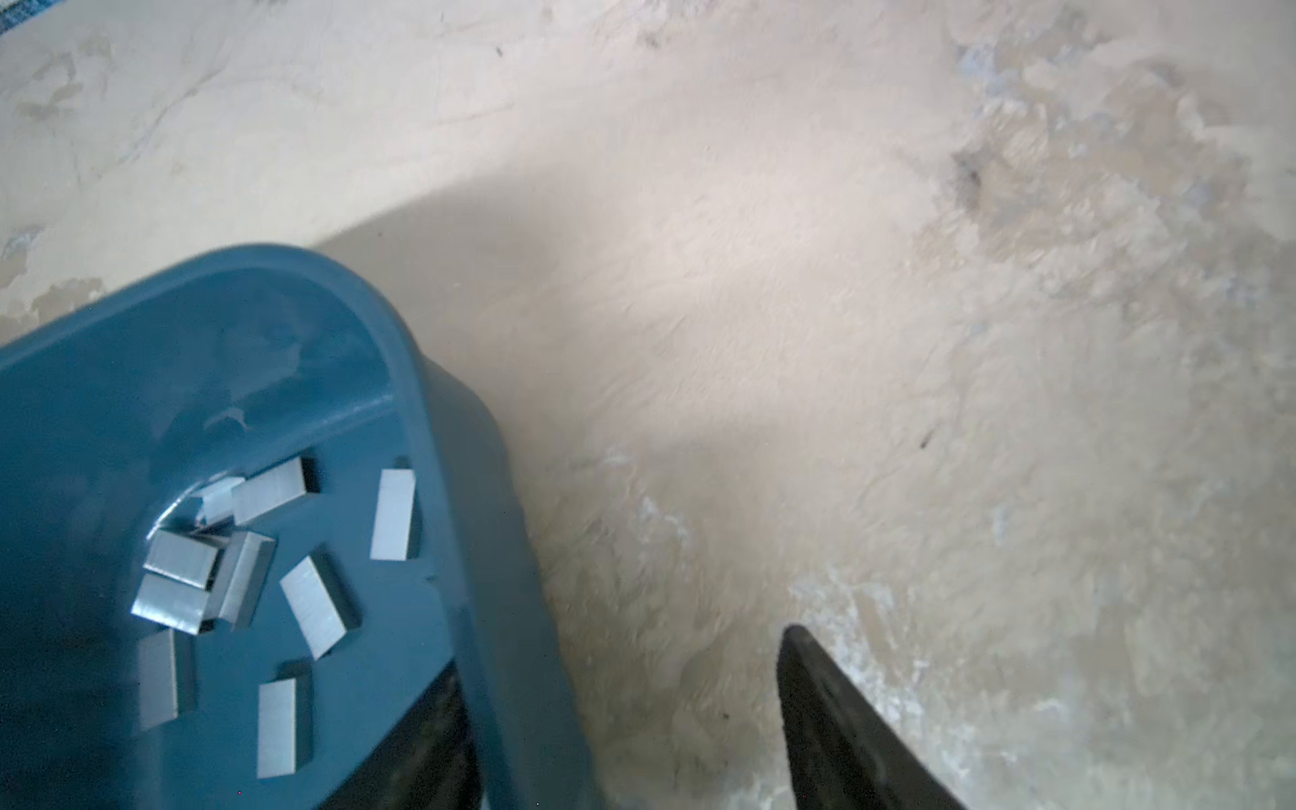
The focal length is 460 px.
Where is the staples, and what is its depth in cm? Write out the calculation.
Position in the image: (312, 606)
Edge pixels: (298, 564), (337, 642)
Size in the image = √((337 - 298)² + (642 - 564)²) = 87 px
True size ≈ 2.6 cm
Distance from the camera = focal length · true size / size in the image = 460 · 2.6 / 87 = 13.7 cm
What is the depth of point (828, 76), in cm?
16.3
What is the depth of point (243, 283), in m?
0.102
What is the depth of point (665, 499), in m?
0.138
